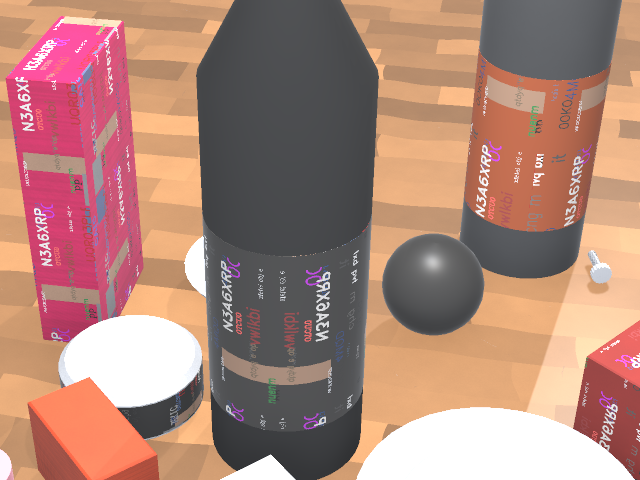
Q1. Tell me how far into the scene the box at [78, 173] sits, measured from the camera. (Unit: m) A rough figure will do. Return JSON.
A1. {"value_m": 0.67}

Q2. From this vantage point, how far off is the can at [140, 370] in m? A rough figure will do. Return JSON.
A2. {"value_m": 0.67}

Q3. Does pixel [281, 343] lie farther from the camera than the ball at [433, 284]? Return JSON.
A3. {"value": false}

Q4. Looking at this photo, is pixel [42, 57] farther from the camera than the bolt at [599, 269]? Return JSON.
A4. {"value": false}

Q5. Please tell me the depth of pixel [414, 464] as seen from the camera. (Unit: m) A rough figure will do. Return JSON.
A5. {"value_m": 0.65}

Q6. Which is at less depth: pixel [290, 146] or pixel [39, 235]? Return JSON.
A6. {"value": "pixel [290, 146]"}

